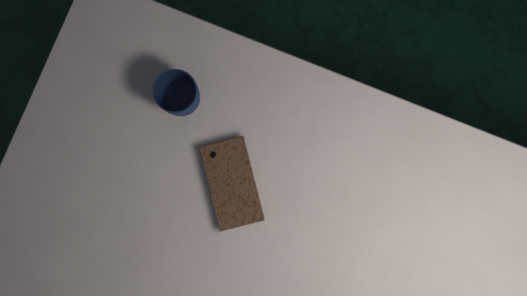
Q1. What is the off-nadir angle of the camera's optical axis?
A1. 4 deg

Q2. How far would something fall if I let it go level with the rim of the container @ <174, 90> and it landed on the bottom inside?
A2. 5 centimetres

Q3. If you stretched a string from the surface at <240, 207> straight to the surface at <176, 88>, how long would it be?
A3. 19 centimetres

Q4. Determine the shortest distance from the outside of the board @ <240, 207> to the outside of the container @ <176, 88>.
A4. 5 centimetres

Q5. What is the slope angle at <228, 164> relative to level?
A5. 0 deg

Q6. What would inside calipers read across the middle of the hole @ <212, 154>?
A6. 1 centimetre

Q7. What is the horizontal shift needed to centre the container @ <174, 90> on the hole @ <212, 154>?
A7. 9 centimetres

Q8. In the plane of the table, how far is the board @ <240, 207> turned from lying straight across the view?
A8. 76 deg

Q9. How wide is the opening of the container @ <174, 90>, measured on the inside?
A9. 5 centimetres

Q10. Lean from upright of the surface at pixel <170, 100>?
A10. 90 deg

